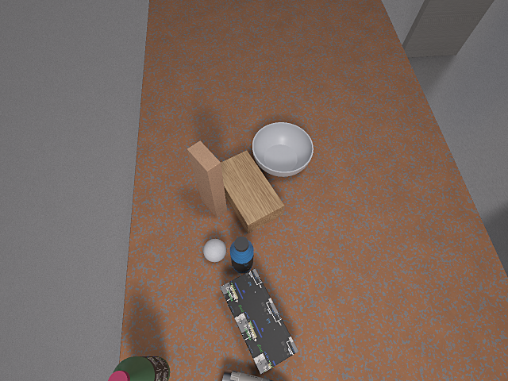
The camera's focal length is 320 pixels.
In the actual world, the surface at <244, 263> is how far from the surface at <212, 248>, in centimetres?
9.9cm
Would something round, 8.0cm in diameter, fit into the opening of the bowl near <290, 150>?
yes
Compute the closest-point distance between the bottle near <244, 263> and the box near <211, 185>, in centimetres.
11.1cm
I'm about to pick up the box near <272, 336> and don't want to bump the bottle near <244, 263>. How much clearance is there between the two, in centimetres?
1.4cm
